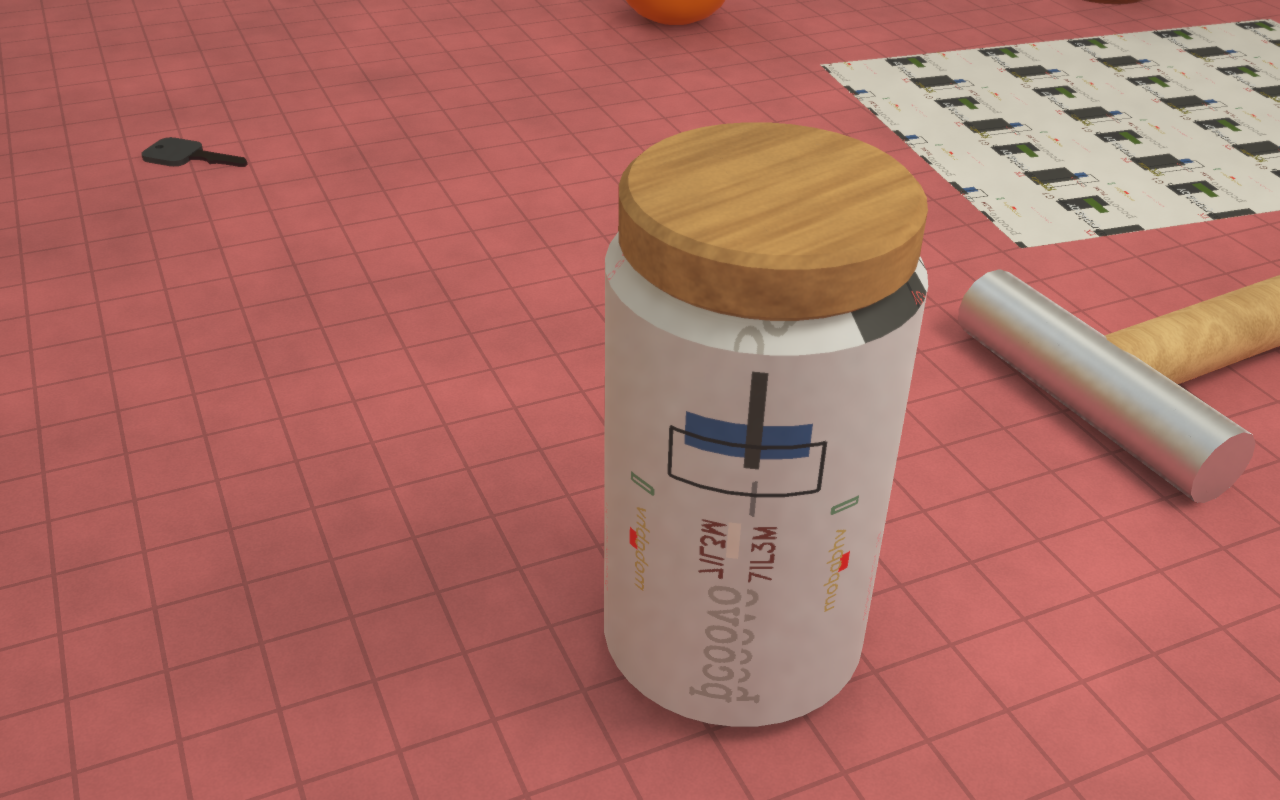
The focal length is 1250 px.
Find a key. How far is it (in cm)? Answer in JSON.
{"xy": [185, 153], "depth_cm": 58.0}
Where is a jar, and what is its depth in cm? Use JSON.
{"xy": [754, 411], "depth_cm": 25.8}
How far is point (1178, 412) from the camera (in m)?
0.395
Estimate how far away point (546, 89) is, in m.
0.655
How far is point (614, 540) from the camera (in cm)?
30.8
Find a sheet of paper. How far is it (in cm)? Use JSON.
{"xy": [1093, 127], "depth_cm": 62.9}
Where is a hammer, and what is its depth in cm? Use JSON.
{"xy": [1136, 371], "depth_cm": 41.1}
